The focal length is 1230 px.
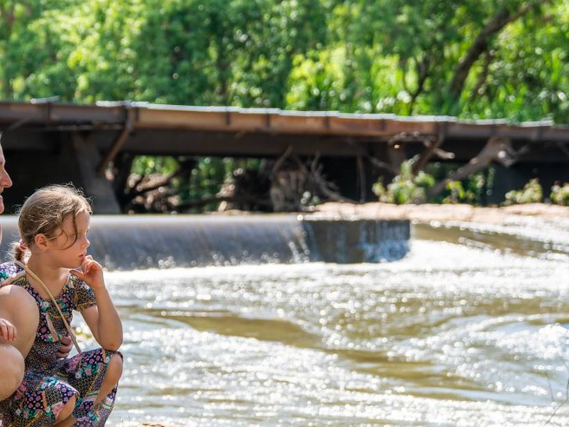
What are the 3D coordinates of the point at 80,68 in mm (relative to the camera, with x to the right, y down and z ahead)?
(-5603, -3989, 33503)

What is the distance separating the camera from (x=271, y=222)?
58.7 ft

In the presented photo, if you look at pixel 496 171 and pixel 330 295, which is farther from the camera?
pixel 496 171

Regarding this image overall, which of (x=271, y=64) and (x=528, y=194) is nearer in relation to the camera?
(x=528, y=194)

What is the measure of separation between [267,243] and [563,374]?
8.72m

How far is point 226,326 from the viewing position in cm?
1118

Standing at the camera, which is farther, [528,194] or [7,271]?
[528,194]

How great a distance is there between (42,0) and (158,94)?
7904mm

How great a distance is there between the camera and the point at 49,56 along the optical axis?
34.8 metres

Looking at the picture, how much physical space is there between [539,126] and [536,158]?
1622 millimetres

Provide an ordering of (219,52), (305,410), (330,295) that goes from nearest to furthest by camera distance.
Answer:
(305,410) → (330,295) → (219,52)

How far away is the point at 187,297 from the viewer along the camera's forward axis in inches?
517

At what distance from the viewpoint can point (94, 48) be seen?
3239cm

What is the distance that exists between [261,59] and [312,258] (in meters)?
16.7

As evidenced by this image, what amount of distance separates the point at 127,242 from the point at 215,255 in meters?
1.35

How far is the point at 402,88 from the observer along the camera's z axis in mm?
34003

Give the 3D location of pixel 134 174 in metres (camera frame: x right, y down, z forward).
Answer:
(-4.40, -1.14, 35.88)

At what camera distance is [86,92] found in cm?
3265

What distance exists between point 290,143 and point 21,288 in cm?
1972

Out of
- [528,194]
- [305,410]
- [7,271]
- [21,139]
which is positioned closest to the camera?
[7,271]

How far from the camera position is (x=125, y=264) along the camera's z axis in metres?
15.7

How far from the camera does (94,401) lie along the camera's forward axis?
4209mm

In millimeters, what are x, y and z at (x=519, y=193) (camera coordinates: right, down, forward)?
(4895, -422, 26710)
